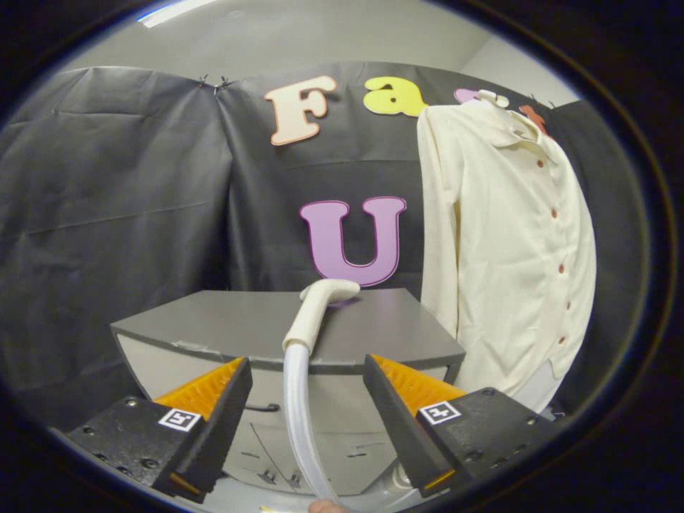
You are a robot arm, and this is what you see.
### I need to know which is nearer the camera, the cabinet at <219, 325> or the surface at <204, 309>.
cabinet at <219, 325>

### I need to know which is nearer the camera, the cream long-sleeved shirt at <504, 242> or the surface at <201, 380>.
surface at <201, 380>

### I need to know which is nearer the camera, the surface at <161, 263> or the surface at <349, 330>.
surface at <349, 330>

